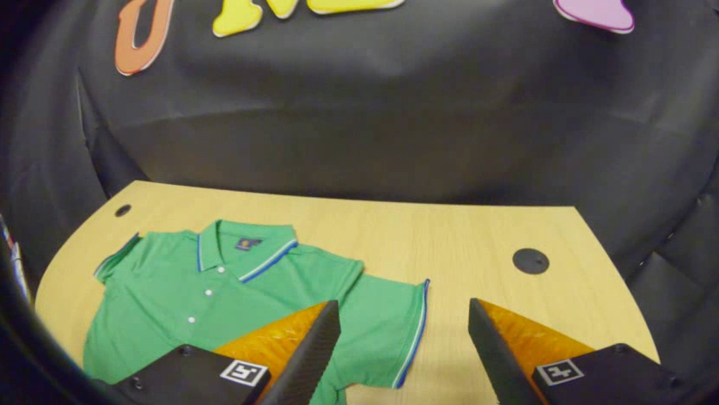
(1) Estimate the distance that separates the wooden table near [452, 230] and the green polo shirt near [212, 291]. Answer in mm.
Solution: About 369 millimetres.
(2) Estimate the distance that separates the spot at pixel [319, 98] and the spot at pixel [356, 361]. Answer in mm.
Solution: About 408 millimetres.
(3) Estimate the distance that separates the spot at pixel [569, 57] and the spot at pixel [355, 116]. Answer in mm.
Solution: About 352 millimetres.
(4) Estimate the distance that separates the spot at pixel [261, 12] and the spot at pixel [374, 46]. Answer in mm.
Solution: About 222 millimetres.
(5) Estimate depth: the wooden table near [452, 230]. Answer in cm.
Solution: About 40.5 centimetres.
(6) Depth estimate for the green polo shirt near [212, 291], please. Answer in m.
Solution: About 0.323 metres.
